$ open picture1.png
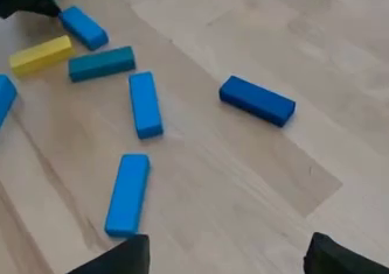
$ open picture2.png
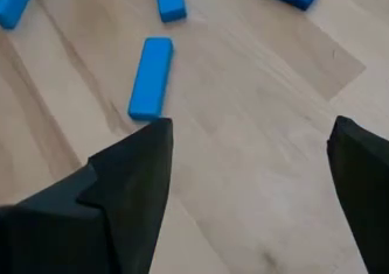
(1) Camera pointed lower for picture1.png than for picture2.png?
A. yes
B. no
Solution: B.
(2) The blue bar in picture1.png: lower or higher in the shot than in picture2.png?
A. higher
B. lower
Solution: B.
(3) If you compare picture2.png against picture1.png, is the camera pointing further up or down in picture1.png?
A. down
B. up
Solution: B.
